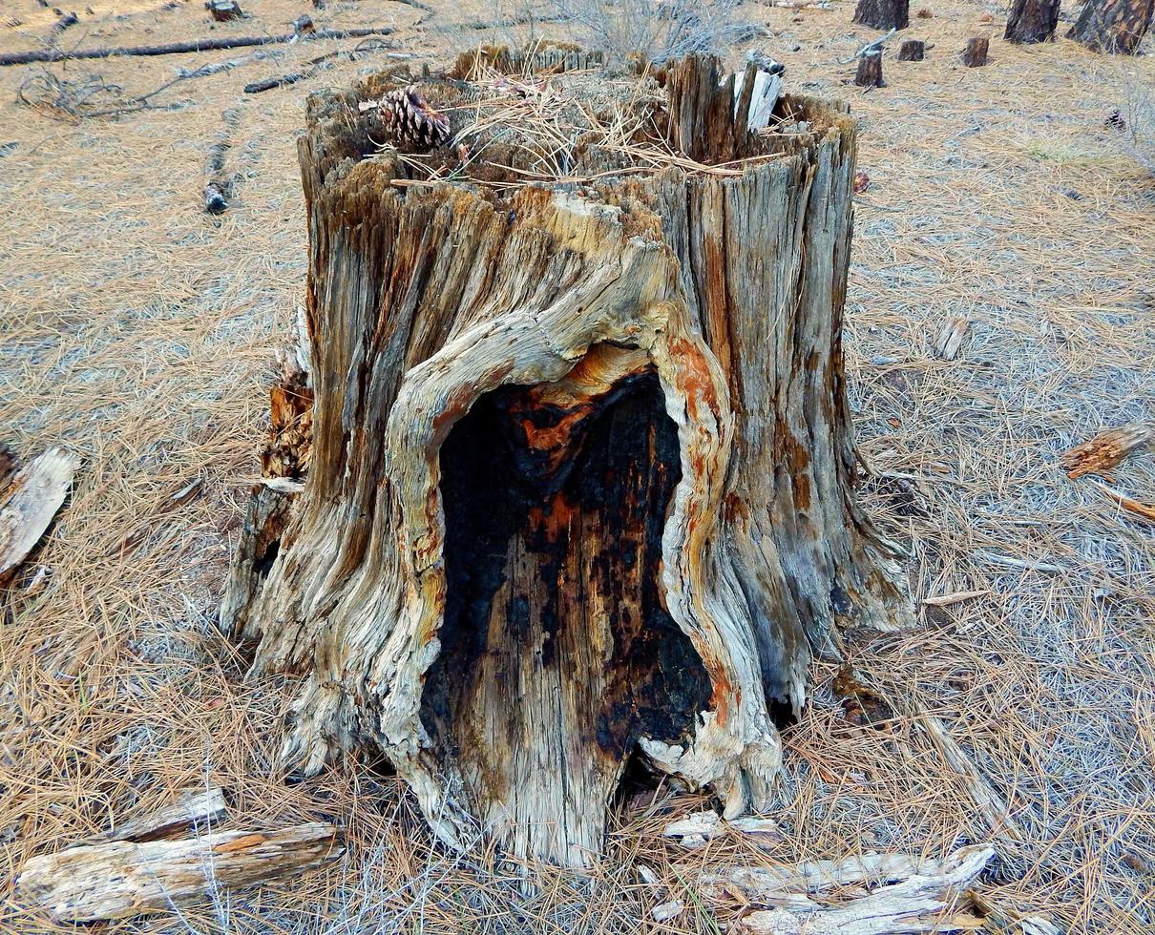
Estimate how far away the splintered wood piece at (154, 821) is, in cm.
180.3
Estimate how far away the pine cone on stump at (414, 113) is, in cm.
195.4
